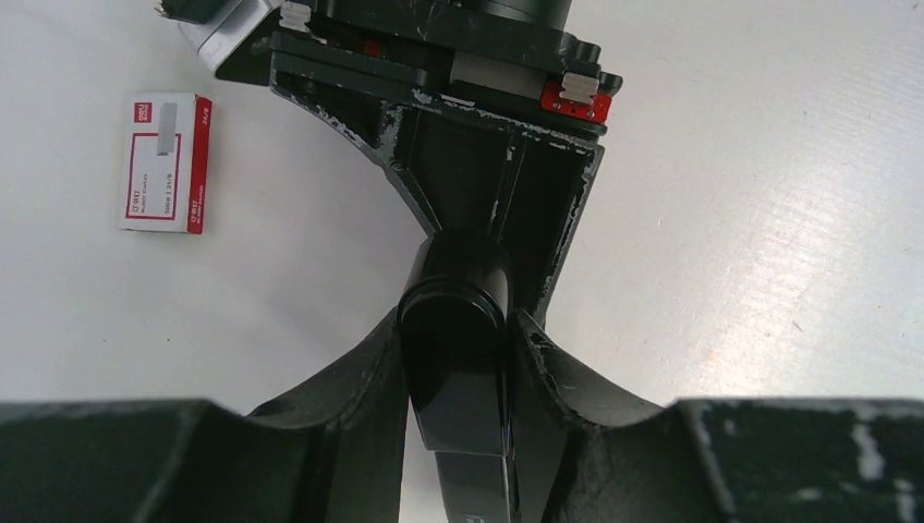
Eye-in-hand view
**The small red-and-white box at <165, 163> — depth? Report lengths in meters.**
It's about 0.227 m away.

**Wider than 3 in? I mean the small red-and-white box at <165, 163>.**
no

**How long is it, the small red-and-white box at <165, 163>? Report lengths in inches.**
2.7 in end to end.

